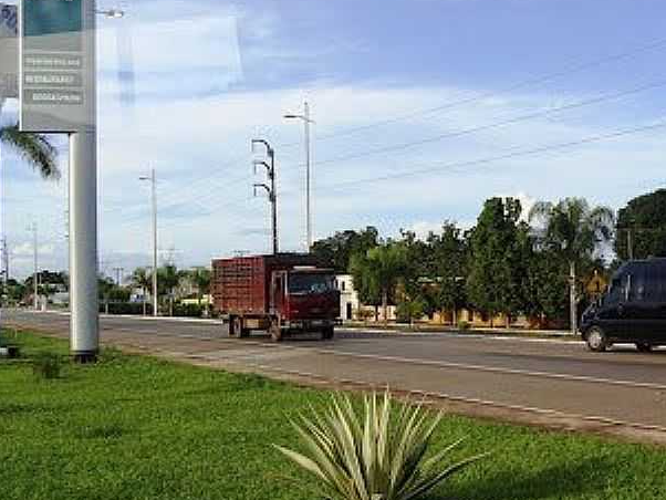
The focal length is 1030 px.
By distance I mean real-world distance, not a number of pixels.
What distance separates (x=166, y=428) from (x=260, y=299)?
2240 cm

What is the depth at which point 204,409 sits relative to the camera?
13.0 m

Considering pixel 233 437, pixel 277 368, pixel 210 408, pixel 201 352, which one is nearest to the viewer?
pixel 233 437

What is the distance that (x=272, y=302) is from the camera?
3301 centimetres

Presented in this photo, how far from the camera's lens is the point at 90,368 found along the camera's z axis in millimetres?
21127

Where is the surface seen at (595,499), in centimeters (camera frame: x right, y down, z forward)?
(178, 169, 689)

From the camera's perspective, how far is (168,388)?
1629 cm

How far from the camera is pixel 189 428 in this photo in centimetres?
1110

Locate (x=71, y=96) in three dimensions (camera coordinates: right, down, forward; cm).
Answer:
(-491, -287, 1947)

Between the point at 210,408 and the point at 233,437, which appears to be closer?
the point at 233,437

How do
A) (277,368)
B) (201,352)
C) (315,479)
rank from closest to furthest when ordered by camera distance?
(315,479) < (277,368) < (201,352)

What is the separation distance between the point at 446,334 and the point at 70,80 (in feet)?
67.4

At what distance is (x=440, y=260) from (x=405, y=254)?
218 centimetres

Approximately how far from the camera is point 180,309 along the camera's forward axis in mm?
78002

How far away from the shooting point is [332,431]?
6879 mm

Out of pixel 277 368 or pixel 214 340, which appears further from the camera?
pixel 214 340

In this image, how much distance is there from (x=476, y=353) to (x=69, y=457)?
1655cm

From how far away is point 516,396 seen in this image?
596 inches

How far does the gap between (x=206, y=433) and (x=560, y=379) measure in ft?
28.0

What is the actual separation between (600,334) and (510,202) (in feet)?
73.2

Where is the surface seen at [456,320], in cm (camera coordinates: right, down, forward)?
(605, 345, 5022)

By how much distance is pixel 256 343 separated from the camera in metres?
31.5

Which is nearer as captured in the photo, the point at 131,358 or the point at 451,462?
the point at 451,462
